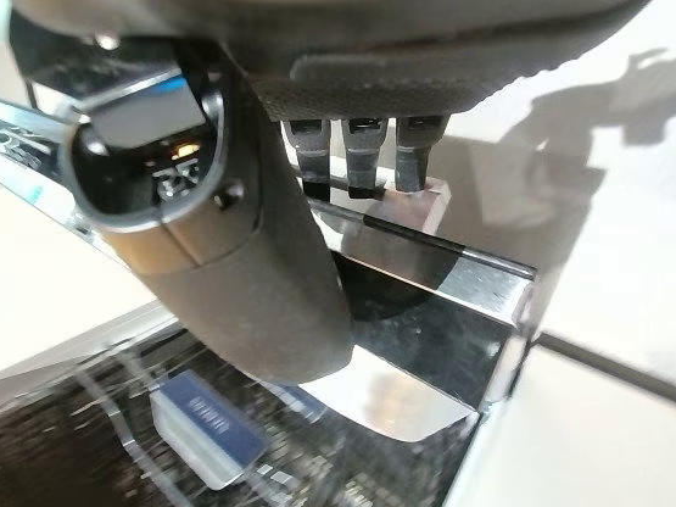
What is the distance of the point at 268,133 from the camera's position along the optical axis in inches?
2.42

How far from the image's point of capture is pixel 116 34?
4.6 cm

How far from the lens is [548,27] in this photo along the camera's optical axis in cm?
5.0

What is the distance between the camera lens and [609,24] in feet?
0.163

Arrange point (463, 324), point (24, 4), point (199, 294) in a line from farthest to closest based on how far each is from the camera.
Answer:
point (463, 324), point (199, 294), point (24, 4)

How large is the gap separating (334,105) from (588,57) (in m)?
0.210

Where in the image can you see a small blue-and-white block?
(211, 429)

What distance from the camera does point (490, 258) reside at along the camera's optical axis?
0.417 feet

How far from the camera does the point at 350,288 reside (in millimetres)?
135

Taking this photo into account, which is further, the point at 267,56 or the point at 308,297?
the point at 308,297

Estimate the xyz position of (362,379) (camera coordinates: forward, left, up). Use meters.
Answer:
(0.134, -0.009, -0.047)

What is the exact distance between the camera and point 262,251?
0.063m

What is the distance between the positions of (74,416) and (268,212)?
563 mm

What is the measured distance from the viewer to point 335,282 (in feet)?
0.311

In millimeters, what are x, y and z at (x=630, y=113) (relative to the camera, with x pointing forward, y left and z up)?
(229, -176, 84)

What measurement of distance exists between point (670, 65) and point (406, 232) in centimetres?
19.3

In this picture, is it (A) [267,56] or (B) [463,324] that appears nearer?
(A) [267,56]
